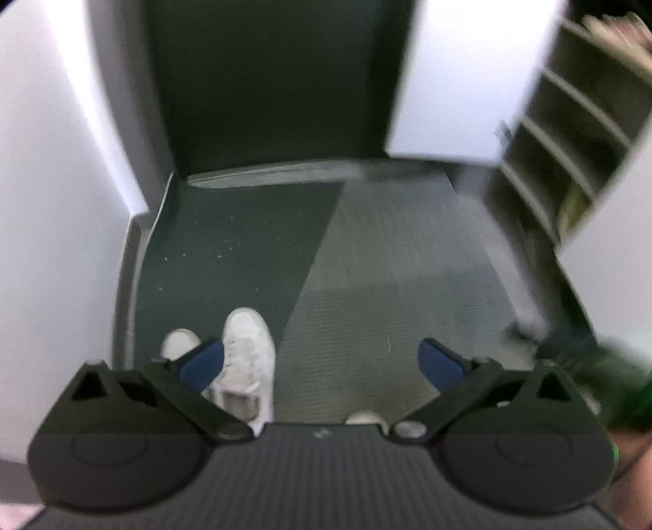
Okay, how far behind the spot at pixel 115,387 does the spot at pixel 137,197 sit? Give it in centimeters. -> Approx. 60.7cm
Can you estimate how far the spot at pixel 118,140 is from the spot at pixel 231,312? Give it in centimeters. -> Approx. 48.0cm
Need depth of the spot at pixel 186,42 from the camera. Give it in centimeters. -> Approx. 54.6cm
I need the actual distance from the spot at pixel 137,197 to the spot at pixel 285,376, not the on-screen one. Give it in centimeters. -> Approx. 58.6cm
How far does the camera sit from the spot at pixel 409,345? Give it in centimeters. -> Approx. 63.9cm
